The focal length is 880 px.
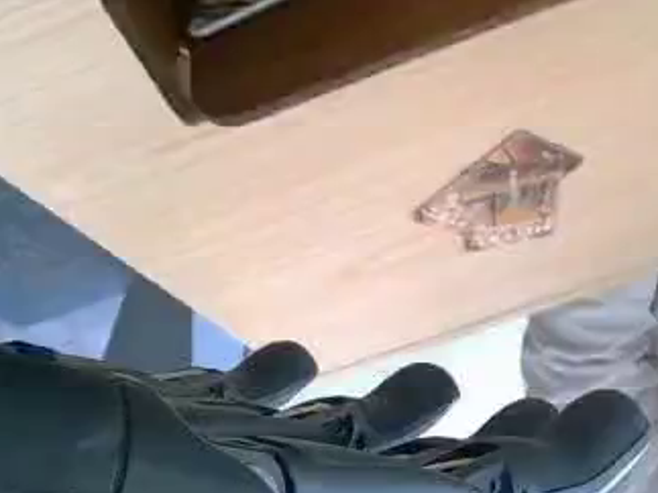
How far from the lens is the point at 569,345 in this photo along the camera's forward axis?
84.5 centimetres

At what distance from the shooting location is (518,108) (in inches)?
16.43

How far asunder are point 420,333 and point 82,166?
303 millimetres

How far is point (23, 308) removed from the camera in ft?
7.01

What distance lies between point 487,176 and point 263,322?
0.624 feet

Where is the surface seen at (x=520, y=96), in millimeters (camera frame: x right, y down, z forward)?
(91, -71, 409)

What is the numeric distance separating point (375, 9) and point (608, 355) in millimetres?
741

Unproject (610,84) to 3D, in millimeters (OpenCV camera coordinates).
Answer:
(135, -78, 410)

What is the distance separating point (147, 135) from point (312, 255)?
5.75 inches

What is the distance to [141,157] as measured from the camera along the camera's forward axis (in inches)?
16.10

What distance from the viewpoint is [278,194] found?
17.70 inches

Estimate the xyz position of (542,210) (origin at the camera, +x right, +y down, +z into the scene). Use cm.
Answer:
(12.6, -2.1, 50.6)

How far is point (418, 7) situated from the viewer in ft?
0.53

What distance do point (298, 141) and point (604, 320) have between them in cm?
51.5

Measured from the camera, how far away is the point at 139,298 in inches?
59.96

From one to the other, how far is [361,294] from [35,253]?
149.4 centimetres

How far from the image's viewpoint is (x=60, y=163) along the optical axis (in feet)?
1.32

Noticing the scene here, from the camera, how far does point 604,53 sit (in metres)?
0.39
